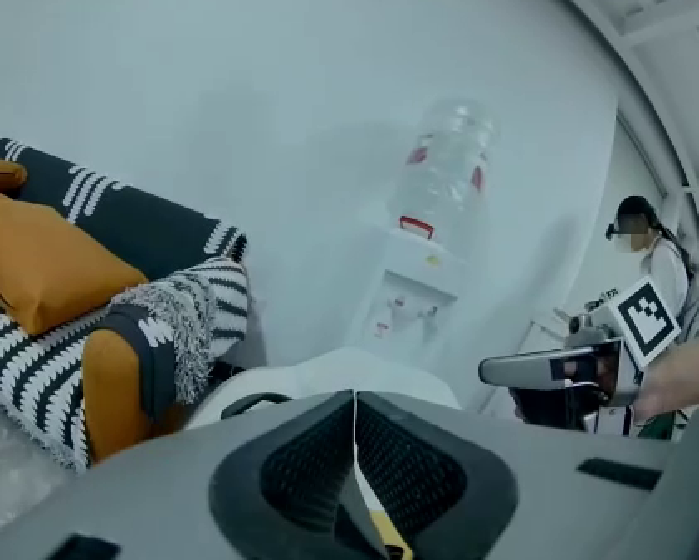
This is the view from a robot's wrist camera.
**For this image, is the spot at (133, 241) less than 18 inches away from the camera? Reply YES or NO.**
NO.

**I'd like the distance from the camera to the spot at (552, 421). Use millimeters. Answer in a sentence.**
In this image, the depth of the spot at (552, 421) is roughly 185 millimeters.

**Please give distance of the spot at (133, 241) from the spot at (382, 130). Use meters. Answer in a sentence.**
From the spot at (133, 241) to the spot at (382, 130) it is 1.010 meters.

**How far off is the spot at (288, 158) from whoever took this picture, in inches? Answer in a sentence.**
The distance from the camera to the spot at (288, 158) is 33.5 inches.

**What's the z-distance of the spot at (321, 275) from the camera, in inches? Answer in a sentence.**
From the viewpoint of this photo, the spot at (321, 275) is 38.0 inches away.

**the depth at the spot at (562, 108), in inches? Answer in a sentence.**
Seen from the camera, the spot at (562, 108) lies at a depth of 37.0 inches.

